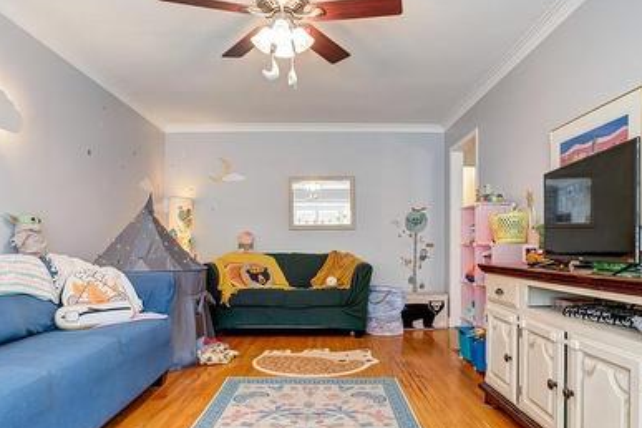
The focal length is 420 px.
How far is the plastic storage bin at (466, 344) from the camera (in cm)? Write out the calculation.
Edge pixels: (466, 325), (465, 360)
Physical size ~ 27.8 cm
Size in pixels = sqrt((466 - 465)**2 + (360 - 325)**2) = 35 px
Distance from the camera = focal length * physical size / size in pixels = 420 * 27.8 / 35 = 333.6 cm
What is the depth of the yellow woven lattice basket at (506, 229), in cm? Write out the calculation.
Edge pixels: (489, 227), (528, 227)
Physical size ~ 26.7 cm
Size in pixels = 528 - 489 = 39 px
Distance from the camera = focal length * physical size / size in pixels = 420 * 26.7 / 39 = 287.5 cm
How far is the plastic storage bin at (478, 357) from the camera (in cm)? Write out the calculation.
Edge pixels: (478, 337), (479, 372)
Physical size ~ 25.8 cm
Size in pixels = sqrt((479 - 478)**2 + (372 - 337)**2) = 35 px
Distance from the camera = focal length * physical size / size in pixels = 420 * 25.8 / 35 = 309.6 cm
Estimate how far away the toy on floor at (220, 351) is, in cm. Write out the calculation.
Edge pixels: (197, 352), (238, 353)
Physical size ~ 33.6 cm
Size in pixels = sqrt((238 - 197)**2 + (353 - 352)**2) = 41 px
Distance from the camera = focal length * physical size / size in pixels = 420 * 33.6 / 41 = 344.2 cm
